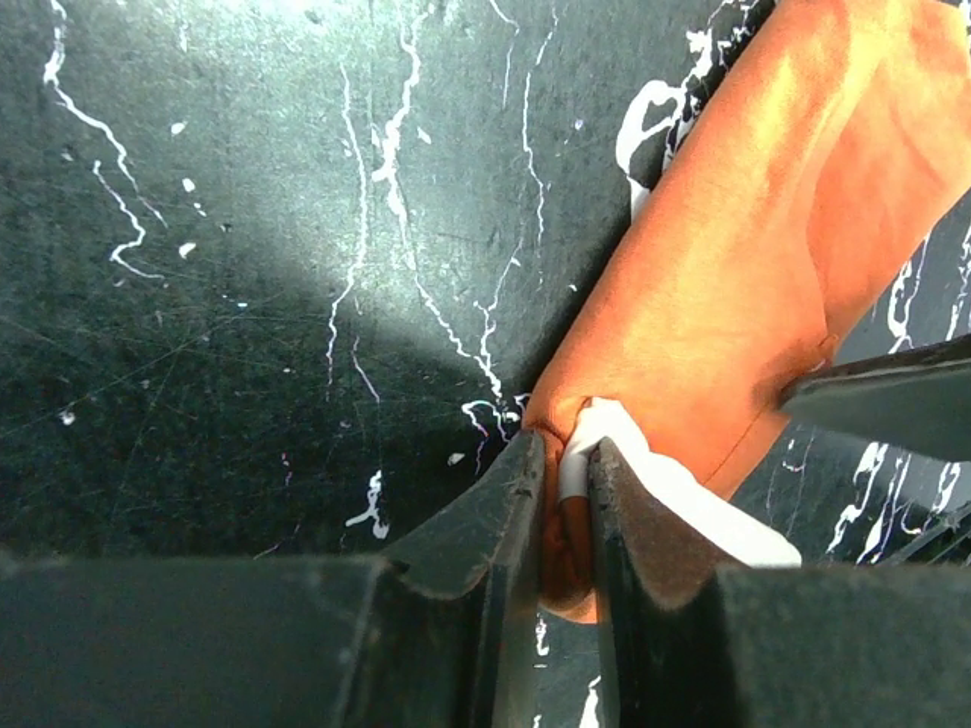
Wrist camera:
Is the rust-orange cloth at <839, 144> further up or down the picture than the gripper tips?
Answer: up
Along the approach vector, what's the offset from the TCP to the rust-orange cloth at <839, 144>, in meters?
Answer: 0.071m
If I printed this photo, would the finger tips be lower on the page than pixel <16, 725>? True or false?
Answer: false
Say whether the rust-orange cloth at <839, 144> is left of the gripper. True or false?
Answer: false
